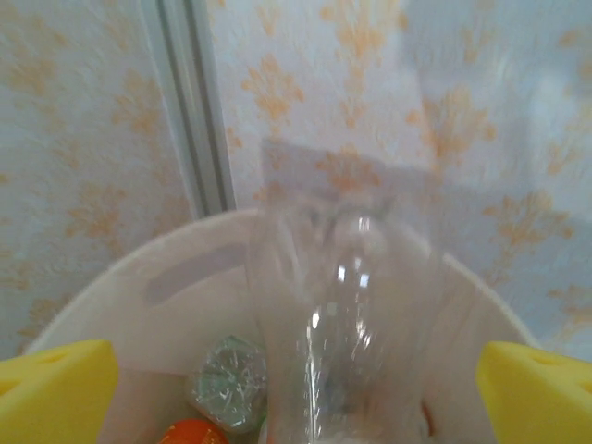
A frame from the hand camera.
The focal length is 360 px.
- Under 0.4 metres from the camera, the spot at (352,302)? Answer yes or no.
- Yes
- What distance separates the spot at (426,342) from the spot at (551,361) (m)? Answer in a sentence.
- It's about 0.178 metres.
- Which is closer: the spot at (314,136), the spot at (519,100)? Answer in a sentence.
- The spot at (519,100) is in front.
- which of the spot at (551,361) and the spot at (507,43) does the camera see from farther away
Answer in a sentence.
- The spot at (507,43) is the farther one.
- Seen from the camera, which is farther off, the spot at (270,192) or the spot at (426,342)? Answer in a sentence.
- It's the spot at (270,192).
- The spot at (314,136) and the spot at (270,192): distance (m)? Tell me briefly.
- 0.090 metres
